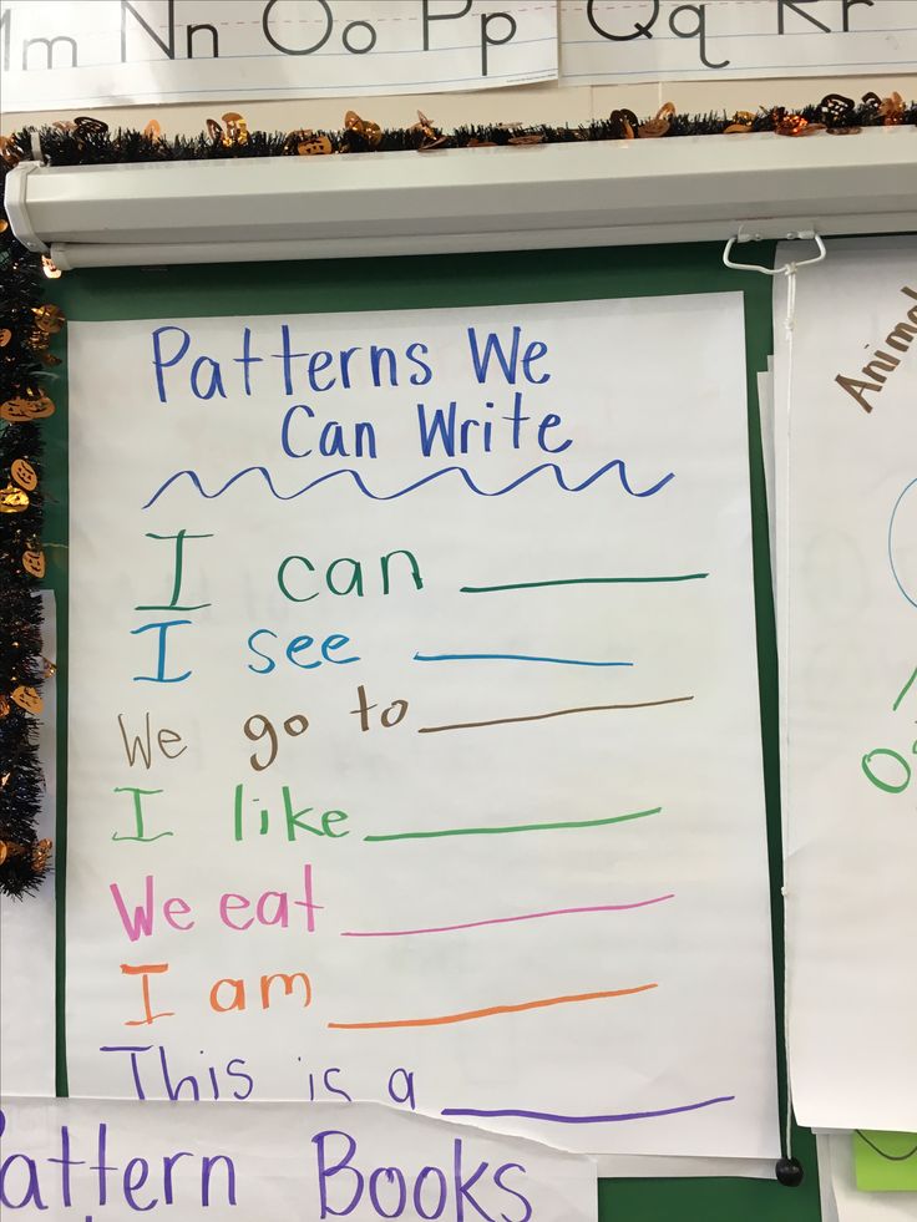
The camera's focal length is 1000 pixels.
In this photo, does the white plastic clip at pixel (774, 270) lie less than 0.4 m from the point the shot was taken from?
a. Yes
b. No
b
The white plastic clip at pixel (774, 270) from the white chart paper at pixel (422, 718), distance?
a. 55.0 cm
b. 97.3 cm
a
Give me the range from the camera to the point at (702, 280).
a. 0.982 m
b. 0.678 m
a
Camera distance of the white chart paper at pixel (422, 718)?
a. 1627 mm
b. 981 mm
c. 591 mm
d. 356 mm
b
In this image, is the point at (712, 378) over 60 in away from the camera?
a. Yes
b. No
b
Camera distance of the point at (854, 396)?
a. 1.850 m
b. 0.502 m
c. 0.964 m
c
